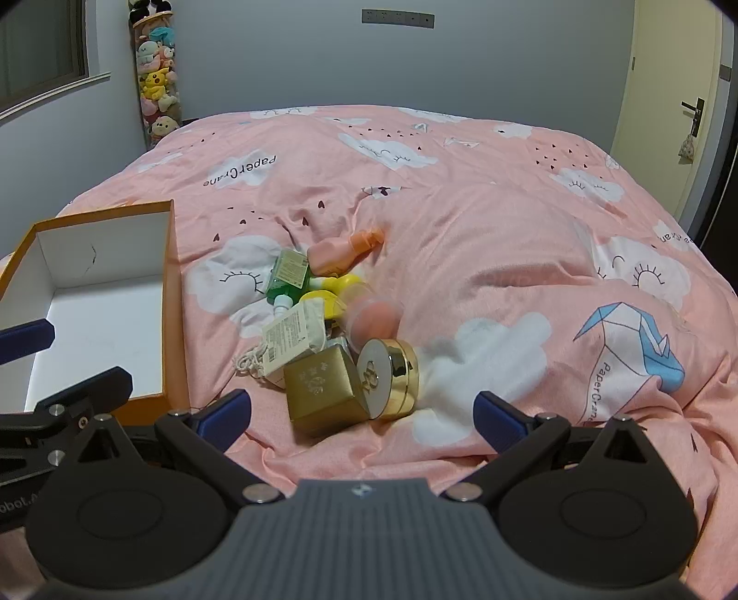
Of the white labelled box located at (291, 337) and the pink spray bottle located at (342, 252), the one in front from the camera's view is the white labelled box.
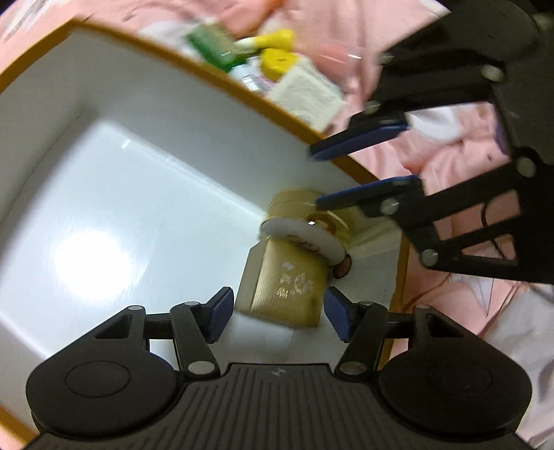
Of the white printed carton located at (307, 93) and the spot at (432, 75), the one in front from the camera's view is the spot at (432, 75).
